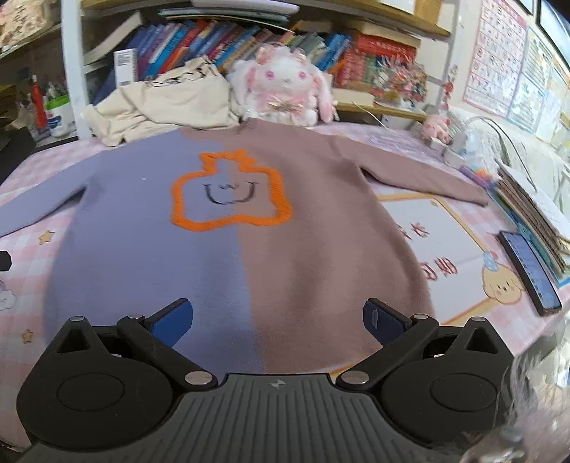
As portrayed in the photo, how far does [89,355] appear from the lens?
0.178 feet

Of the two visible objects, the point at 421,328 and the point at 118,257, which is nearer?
the point at 421,328

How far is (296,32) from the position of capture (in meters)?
0.519

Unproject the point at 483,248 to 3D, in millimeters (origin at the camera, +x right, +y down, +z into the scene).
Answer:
(295, 16, 294)

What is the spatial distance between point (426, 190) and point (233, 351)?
14.82 inches

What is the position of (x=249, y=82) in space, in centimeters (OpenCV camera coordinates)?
(-5.0, -30.2, 45.3)

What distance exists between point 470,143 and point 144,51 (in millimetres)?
782

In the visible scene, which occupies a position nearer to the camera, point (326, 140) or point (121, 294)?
point (121, 294)

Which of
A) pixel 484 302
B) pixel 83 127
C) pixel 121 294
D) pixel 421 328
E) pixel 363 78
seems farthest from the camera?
pixel 363 78

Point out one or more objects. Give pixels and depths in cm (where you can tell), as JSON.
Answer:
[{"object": "sweater", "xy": [249, 256], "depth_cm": 24.2}, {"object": "dark phone", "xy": [530, 274]}, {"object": "cream garment", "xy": [171, 103], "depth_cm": 46.5}, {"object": "mauve sleeve", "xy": [420, 174], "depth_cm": 41.5}, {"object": "green lid", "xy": [58, 102]}, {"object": "shelf", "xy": [397, 17]}]

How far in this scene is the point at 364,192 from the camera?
341 mm

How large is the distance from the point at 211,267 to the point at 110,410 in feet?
0.633

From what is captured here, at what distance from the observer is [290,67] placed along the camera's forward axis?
432mm

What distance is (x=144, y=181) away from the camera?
32.5 centimetres

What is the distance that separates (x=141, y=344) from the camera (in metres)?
0.068

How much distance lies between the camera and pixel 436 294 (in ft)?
0.767

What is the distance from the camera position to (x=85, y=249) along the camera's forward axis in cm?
23.1

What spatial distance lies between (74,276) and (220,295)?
15.2cm
